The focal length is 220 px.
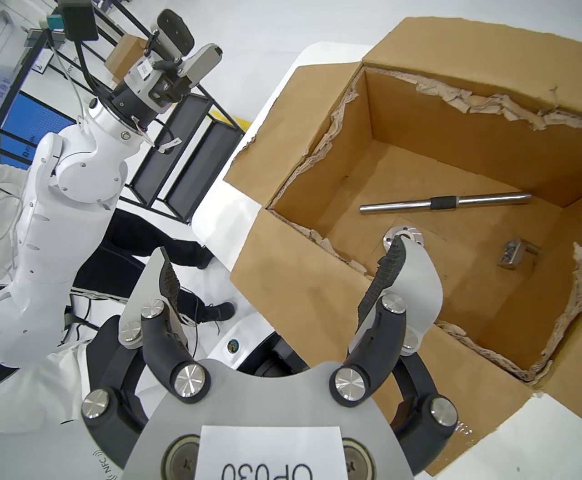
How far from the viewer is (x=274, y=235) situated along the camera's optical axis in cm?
28.1

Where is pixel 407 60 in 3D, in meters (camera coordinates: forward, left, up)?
(0.245, -0.159, 0.211)

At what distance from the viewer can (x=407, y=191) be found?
0.356m

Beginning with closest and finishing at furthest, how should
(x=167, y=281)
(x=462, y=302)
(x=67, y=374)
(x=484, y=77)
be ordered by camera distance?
(x=167, y=281)
(x=484, y=77)
(x=462, y=302)
(x=67, y=374)

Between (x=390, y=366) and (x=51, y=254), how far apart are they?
421mm

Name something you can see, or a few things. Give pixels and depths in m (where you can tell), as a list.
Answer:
- rod (446, 202): 0.312 m
- small metal block (513, 255)
- flange (412, 231): 0.333 m

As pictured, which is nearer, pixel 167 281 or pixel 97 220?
pixel 167 281

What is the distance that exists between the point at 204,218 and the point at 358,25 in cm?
169.2

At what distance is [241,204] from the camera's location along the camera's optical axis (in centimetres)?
53.5

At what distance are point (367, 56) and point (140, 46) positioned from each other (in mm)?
1156

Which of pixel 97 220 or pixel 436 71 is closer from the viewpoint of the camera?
pixel 436 71

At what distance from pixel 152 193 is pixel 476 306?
1500mm

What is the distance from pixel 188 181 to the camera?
162.2 cm

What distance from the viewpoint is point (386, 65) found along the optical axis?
0.256 metres

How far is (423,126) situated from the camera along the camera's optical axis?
292 millimetres

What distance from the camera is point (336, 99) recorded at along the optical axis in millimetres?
282

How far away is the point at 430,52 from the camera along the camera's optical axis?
23.6 cm

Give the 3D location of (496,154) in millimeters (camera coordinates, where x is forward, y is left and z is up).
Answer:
(252, -283, 101)
